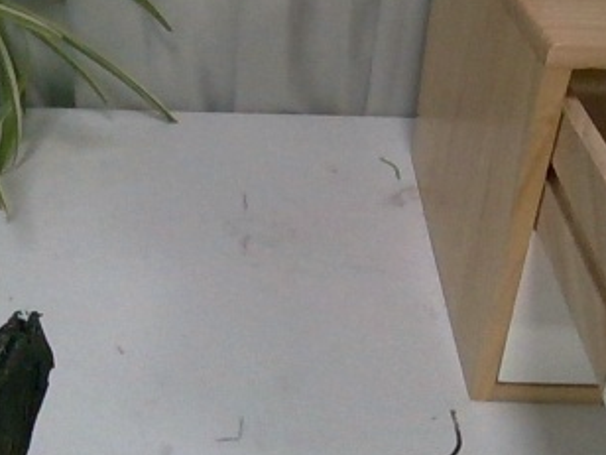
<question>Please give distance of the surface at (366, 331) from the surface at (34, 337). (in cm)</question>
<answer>About 39.9 cm.</answer>
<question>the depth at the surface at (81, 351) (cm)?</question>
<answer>About 46.4 cm.</answer>
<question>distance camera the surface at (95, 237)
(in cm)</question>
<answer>About 55.0 cm.</answer>
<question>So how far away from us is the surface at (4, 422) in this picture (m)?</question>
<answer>About 0.090 m.</answer>
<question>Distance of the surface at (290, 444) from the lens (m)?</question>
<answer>About 0.417 m.</answer>
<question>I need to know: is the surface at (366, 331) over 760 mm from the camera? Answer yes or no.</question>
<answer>No.</answer>
